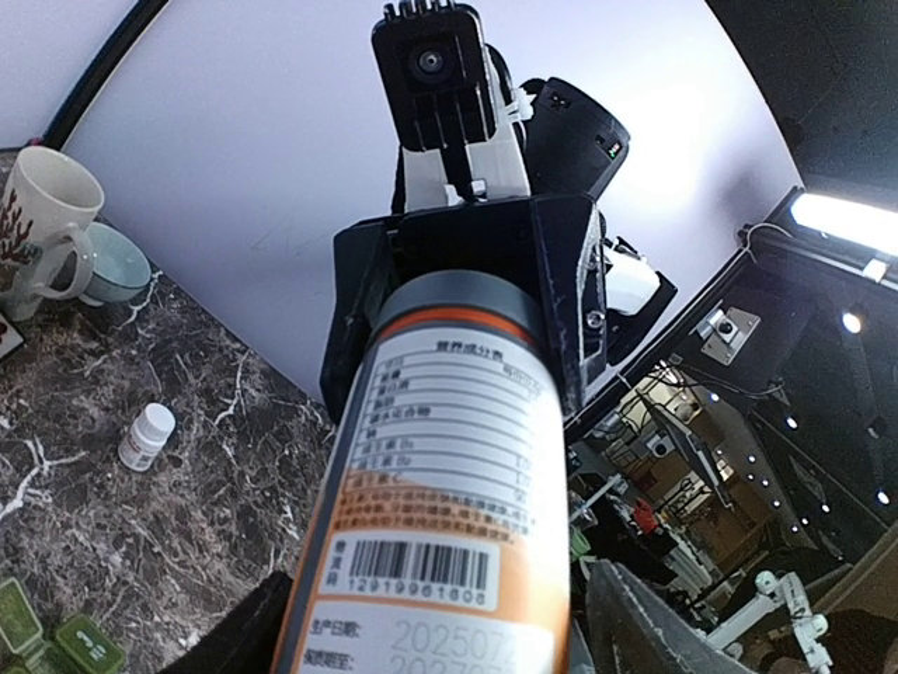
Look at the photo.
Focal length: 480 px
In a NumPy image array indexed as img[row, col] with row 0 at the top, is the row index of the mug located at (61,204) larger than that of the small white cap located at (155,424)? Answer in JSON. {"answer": "no"}
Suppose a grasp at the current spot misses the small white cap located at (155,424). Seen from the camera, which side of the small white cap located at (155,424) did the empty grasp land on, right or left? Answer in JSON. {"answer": "right"}
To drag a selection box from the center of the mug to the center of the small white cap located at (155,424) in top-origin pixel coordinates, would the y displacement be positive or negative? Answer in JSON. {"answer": "positive"}
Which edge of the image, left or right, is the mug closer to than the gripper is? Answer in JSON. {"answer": "left"}
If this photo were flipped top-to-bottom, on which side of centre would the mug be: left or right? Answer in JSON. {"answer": "left"}
